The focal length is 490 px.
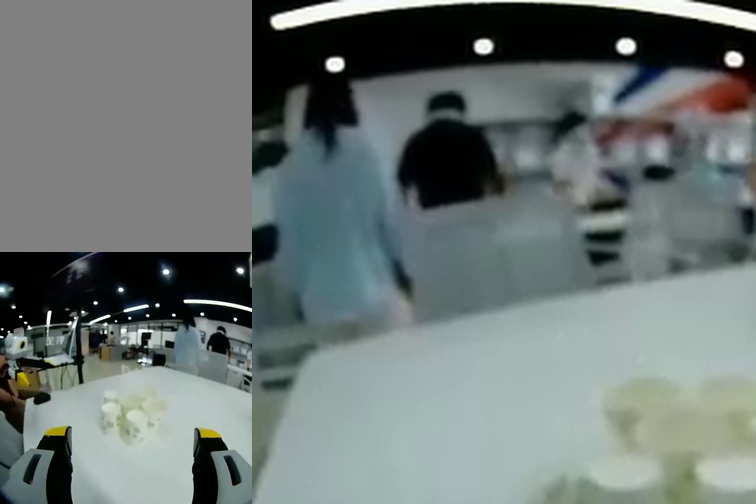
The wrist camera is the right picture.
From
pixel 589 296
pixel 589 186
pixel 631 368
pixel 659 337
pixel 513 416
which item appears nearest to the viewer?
pixel 513 416

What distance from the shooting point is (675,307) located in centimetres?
94.6

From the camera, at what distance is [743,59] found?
547.8 cm

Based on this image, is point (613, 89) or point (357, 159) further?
point (613, 89)

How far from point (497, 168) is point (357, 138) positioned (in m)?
1.038

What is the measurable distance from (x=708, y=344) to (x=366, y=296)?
1.359 m

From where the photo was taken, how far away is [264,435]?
1.630 meters

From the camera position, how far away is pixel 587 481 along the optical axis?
0.293 m

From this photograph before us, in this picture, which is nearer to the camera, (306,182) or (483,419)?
(483,419)

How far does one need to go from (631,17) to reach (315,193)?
4.750 meters

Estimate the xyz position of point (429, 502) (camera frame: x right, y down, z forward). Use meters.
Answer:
(-0.083, 0.227, 0.427)

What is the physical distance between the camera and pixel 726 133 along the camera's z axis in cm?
549.5

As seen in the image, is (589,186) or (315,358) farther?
(589,186)

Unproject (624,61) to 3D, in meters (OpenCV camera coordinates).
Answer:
(1.214, -2.235, 5.332)

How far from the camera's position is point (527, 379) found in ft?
2.273

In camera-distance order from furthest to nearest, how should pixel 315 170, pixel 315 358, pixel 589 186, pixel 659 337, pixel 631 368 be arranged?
pixel 589 186, pixel 315 170, pixel 315 358, pixel 659 337, pixel 631 368

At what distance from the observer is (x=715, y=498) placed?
250mm

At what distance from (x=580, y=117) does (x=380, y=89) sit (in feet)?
7.093

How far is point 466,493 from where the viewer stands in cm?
43.2

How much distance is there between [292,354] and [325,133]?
37.65 inches

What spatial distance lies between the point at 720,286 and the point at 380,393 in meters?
0.801

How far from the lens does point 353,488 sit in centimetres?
47.4

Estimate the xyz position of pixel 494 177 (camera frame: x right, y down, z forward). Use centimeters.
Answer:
(-6.3, -39.3, 263.0)
